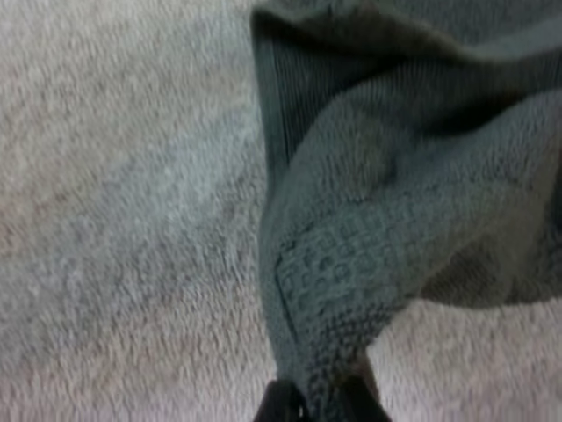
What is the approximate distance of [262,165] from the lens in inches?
7.98

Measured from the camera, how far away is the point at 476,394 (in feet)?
0.679

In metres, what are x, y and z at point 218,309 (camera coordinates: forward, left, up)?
(0.201, 0.028, -0.033)

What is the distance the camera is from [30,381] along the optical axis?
0.638ft

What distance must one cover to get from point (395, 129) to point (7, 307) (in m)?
0.151

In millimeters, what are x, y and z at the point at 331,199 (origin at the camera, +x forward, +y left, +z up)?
(145, -11, 6)

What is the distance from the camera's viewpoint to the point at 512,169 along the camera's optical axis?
0.152m

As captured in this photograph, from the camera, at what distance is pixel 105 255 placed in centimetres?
20.0

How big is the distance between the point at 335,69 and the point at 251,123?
4.2 centimetres

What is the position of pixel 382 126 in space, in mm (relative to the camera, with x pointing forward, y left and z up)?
(166, -28, 29)

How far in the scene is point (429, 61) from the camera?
0.560ft

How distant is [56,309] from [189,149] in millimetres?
76

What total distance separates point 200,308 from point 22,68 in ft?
0.367

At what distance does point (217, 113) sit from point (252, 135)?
1.7 centimetres

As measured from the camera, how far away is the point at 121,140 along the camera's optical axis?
7.95 inches

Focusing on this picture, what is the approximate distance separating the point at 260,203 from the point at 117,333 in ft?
0.233

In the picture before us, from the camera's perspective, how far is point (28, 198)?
0.199 metres

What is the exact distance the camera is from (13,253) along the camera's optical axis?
7.77 inches
